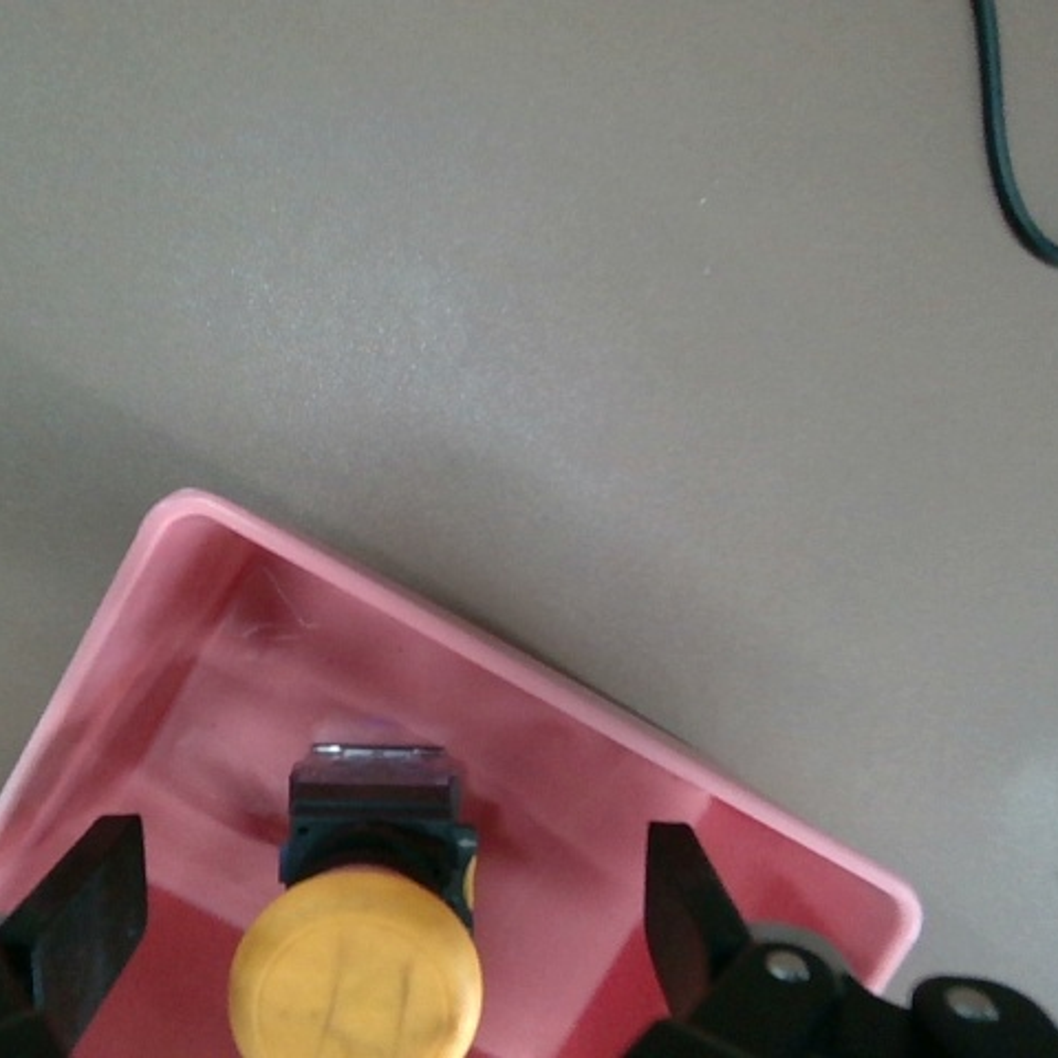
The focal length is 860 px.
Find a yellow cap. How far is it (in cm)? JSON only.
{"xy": [358, 968], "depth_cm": 12.6}
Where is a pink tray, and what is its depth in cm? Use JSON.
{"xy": [241, 649], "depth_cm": 20.1}
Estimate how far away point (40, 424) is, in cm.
19.7
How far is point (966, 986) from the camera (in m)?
0.097
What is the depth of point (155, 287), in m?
0.196
